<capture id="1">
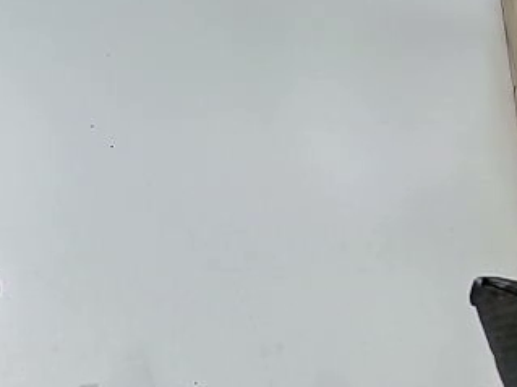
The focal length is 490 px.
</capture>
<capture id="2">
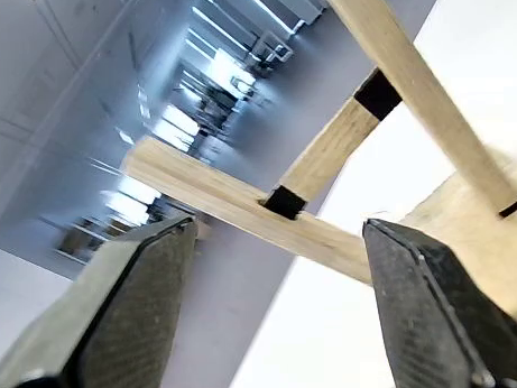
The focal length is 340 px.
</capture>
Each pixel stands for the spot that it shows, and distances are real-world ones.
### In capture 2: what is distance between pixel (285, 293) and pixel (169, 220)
0.347m.

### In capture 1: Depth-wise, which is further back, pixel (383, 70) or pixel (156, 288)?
Pixel (383, 70).

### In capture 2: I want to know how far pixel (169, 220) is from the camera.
0.097m.

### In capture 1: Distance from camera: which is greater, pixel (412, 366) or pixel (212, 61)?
Pixel (212, 61).

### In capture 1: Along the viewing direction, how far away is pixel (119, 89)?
0.216m.

